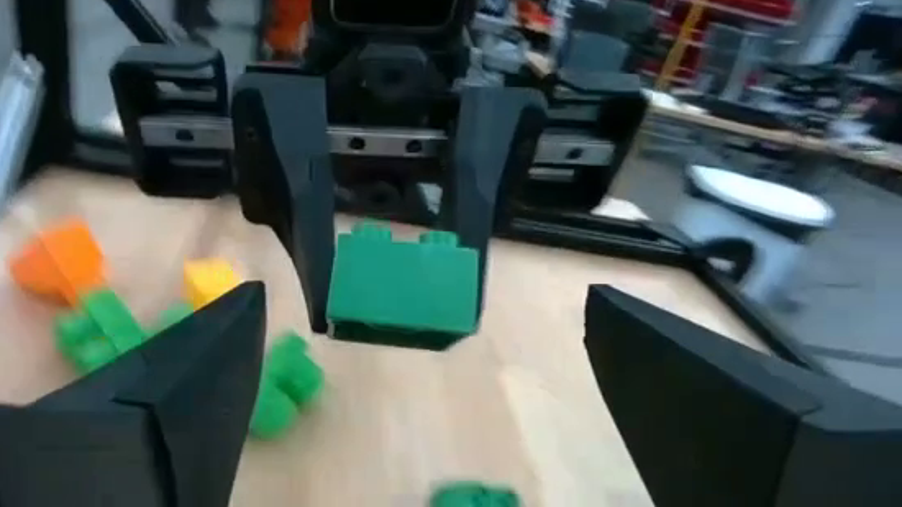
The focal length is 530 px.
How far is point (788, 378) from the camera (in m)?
0.067
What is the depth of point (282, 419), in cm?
30.1
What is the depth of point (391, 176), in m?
0.206
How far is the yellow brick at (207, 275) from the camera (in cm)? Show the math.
Real size ≈ 3.7 cm
Edges: (185, 290), (228, 263)
Size in the image = √((228 − 185)² + (290 − 263)²) = 51 px
Depth = focal length × real size / size in the image = 530 × 3.7 / 51 = 38.5 cm
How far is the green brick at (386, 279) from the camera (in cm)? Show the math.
Real size ≈ 3.1 cm
Edges: (332, 279), (476, 281)
Size in the image = √((476 − 332)² + (281 − 279)²) = 144 px
Depth = focal length × real size / size in the image = 530 × 3.1 / 144 = 11.4 cm
